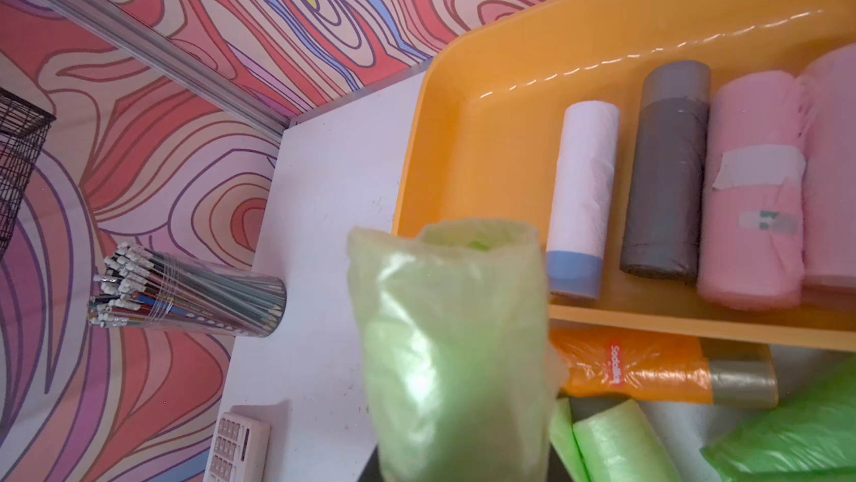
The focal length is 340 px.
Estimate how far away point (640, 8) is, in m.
0.279
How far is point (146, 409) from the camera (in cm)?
49.3
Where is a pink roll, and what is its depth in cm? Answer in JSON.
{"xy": [752, 268], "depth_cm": 19.8}
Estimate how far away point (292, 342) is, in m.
0.469
